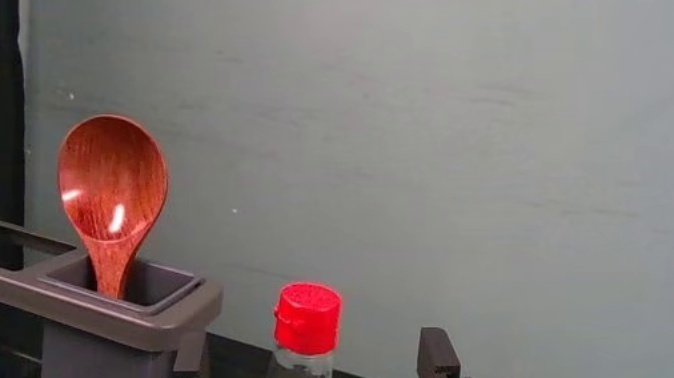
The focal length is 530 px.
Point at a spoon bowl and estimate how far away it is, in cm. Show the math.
Position in the image: (113, 180)
Edge pixels: (71, 222), (167, 182)
Apparent size = √((167 − 71)² + (222 − 182)²) = 104 px
Physical size ≈ 5.6 cm
Distance from the camera = focal length × physical size / apparent size = 530 × 5.6 / 104 = 28.5 cm
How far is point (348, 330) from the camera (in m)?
0.817
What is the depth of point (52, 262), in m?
0.263
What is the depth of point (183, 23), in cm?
83.5
